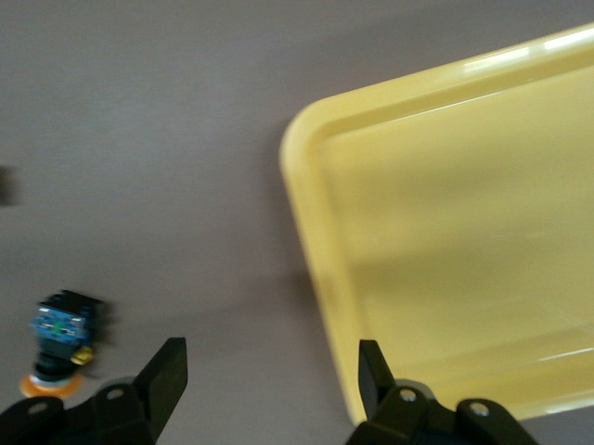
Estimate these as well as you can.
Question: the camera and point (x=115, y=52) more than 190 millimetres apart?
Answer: yep

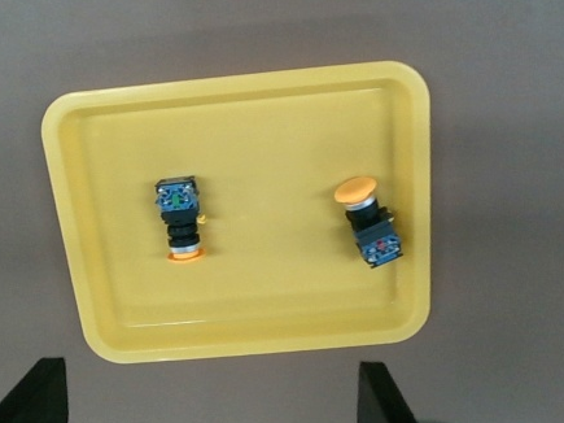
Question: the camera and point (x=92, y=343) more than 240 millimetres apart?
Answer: yep

